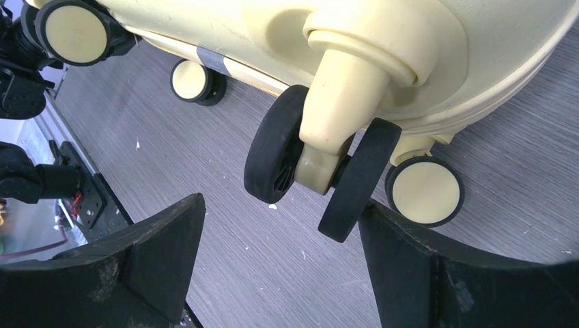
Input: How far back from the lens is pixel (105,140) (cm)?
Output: It's about 53.4 cm away.
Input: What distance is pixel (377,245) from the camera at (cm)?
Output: Estimated at 11.8 cm.
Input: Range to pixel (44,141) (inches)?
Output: It's about 25.7 in away.
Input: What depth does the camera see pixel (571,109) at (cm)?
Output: Its depth is about 21.9 cm.
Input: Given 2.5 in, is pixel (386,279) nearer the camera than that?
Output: nope
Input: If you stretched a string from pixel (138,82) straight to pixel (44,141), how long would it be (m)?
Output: Straight line: 0.343 m.
